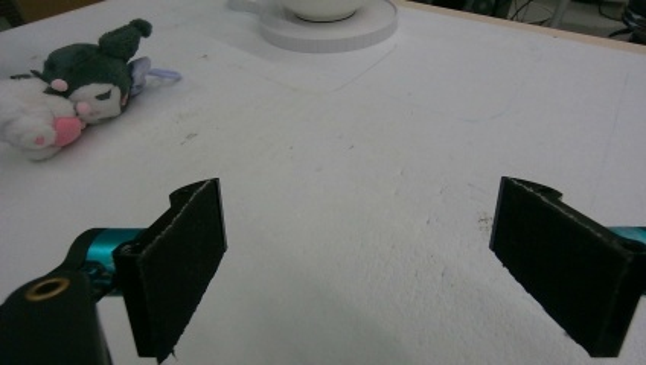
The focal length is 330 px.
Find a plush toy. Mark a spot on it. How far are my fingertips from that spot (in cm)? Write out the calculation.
Where the fingertips would meet: at (348, 201), depth: about 11.2 cm
Plush toy: at (41, 125), depth: about 22.4 cm
Ahead = object depth - fingertip depth = 22.4 - 11.2 = 11.2 cm
Right of the fingertips: about -20.0 cm
Down from the fingertips: about -4.5 cm
Distance = sqrt(ahead^2 + right^2 + down^2) = sqrt(11.2^2 + (-20.0)^2 + (-4.5)^2) = 23.4 cm
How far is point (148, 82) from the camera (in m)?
0.325
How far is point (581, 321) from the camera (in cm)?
7.1
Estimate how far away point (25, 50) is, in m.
0.402
